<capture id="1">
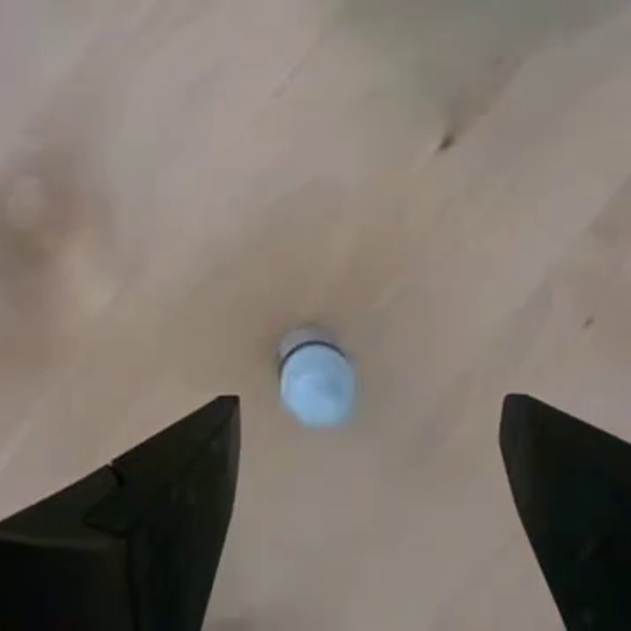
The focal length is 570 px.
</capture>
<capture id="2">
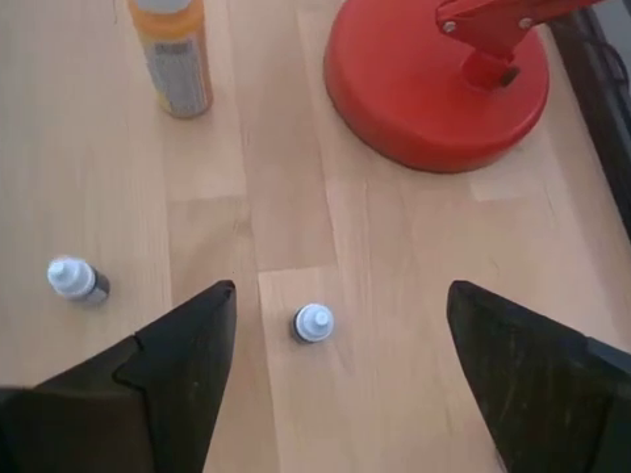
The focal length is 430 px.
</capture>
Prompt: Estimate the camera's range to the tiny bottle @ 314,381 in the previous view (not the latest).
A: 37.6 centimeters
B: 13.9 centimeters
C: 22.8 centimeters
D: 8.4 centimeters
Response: B

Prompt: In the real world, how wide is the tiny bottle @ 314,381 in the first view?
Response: 1.8 centimeters

